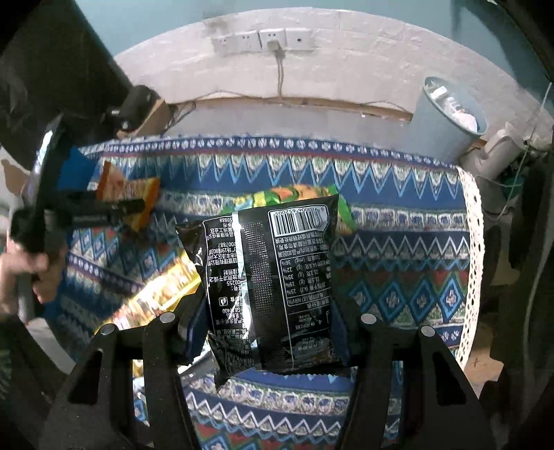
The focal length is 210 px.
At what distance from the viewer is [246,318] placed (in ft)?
0.295

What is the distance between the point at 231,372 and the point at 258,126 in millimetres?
785

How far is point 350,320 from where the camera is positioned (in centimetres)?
7.6

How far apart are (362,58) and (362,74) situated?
6.7 centimetres

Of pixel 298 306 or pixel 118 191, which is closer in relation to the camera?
pixel 298 306

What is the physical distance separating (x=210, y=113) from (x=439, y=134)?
857 millimetres

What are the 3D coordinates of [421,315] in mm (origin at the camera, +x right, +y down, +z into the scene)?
(151, 90, 157)

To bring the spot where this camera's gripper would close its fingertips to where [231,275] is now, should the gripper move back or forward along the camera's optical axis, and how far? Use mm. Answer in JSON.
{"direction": "back", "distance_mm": 33}

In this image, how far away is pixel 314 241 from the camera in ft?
0.321

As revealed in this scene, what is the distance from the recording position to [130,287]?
23.0 cm

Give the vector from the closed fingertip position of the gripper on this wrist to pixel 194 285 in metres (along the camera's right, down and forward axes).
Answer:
(-0.073, 0.023, 0.064)

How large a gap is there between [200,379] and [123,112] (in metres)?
0.954

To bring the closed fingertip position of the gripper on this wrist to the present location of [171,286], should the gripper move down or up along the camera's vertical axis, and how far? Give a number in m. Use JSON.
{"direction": "down", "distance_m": 0.027}

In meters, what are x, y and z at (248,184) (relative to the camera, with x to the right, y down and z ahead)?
(-0.023, -0.045, 0.237)

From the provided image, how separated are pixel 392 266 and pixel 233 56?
780 millimetres

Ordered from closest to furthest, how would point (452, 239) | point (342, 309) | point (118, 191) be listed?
point (342, 309) → point (452, 239) → point (118, 191)

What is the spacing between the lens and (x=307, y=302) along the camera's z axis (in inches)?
3.52

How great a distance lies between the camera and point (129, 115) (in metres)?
0.653

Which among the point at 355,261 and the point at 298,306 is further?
the point at 355,261

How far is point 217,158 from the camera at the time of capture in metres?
0.244

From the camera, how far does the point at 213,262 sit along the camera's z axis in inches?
3.89

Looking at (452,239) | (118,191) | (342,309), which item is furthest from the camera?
(118,191)

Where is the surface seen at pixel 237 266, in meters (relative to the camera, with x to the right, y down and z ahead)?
(-0.015, 0.019, 0.097)

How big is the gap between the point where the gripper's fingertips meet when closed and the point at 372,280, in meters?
0.119

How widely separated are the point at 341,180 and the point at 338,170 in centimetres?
1.1

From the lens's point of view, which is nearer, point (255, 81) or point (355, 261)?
point (355, 261)

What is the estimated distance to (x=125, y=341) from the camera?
6.2 centimetres
